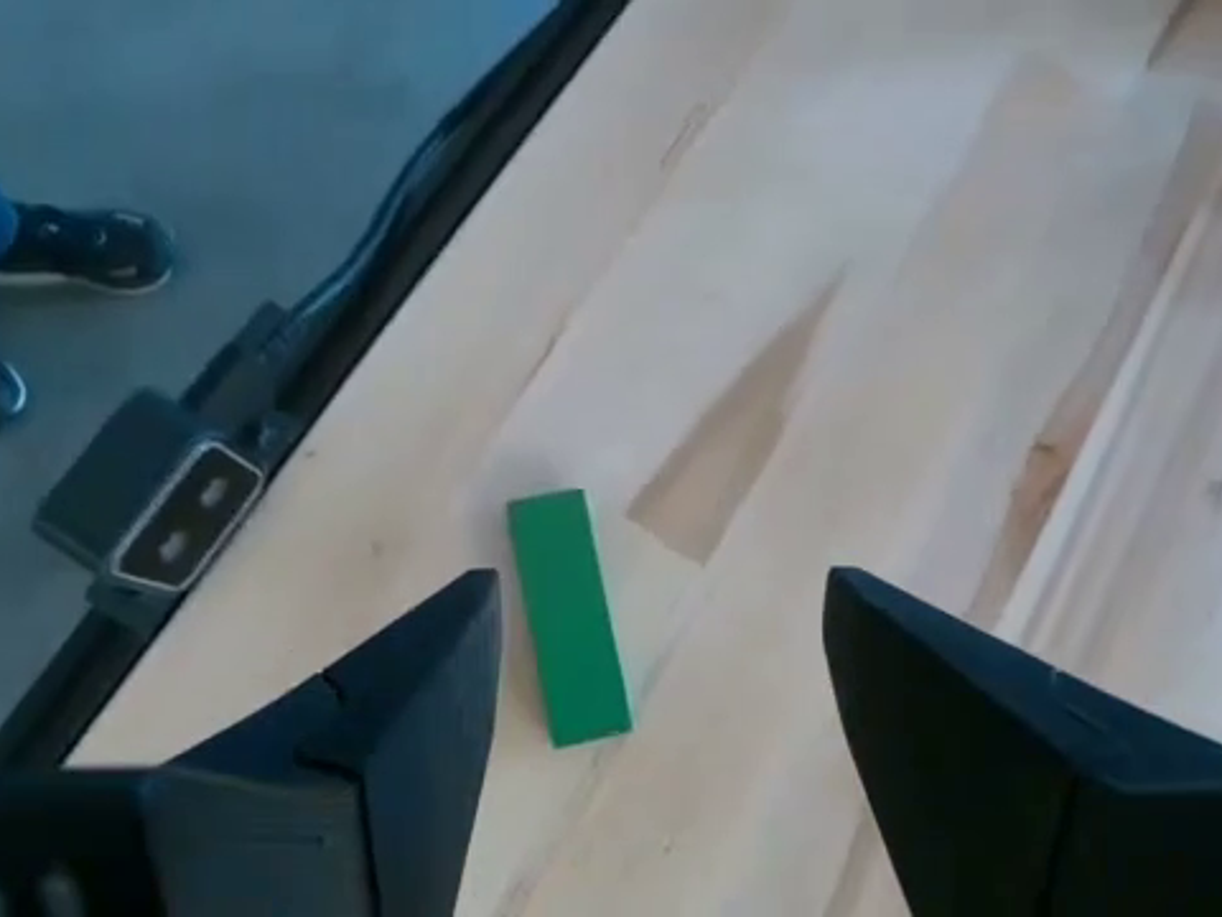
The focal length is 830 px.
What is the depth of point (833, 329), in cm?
29.4
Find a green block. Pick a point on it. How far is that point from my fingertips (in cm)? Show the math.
Where the fingertips would meet: at (675, 602), depth ≈ 10.9 cm
Green block: at (571, 620), depth ≈ 25.1 cm
Ahead = object depth − fingertip depth = 25.1 − 10.9 = 14.2 cm
Right of the fingertips ≈ -1.8 cm
Down from the fingertips ≈ 3.0 cm
Straight-line distance = √(ahead² + right² + down²) = √(14.2² + (-1.8)² + 3.0²) = 14.6 cm
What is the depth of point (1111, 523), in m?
0.288
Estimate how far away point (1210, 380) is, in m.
0.303
